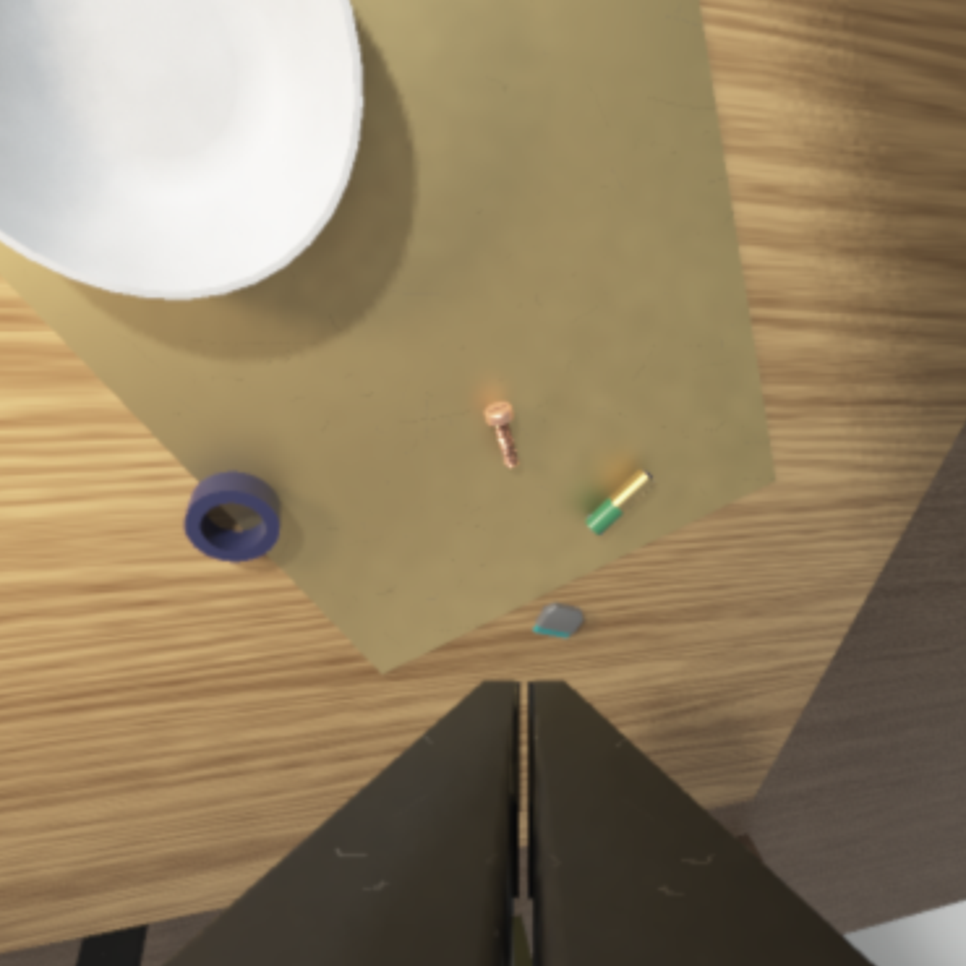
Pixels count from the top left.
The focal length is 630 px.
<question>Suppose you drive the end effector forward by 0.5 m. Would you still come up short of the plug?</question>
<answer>no</answer>
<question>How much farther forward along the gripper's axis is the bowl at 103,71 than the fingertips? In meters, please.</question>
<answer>0.178 m</answer>
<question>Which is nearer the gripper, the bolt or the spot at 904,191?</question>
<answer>the bolt</answer>
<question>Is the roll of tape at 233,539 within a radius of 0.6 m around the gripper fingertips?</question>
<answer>yes</answer>
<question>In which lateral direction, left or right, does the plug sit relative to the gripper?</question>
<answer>right</answer>
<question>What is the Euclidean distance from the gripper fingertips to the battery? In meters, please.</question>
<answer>0.317 m</answer>
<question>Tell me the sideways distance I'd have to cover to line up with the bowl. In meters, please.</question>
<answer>0.156 m left</answer>
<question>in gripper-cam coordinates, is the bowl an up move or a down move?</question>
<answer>up</answer>
